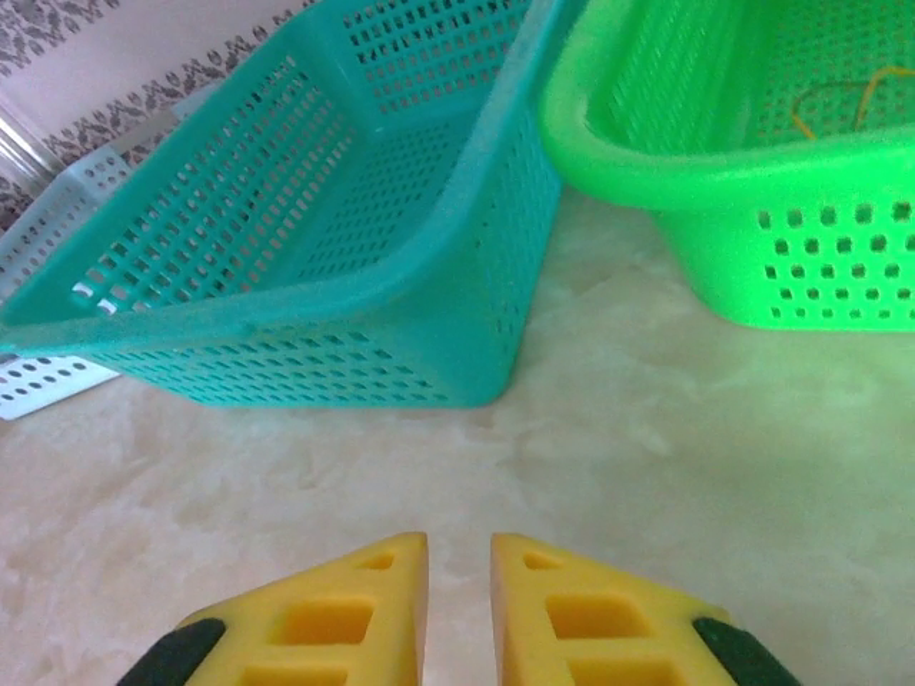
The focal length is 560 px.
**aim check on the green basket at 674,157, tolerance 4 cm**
No.

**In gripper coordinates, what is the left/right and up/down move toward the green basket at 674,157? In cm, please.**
You'd move 5.1 cm right and 5.5 cm up.

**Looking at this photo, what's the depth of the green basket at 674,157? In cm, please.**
It's about 13.3 cm away.

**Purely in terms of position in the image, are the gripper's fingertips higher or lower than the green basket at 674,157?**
The gripper's fingertips are lower in the image.

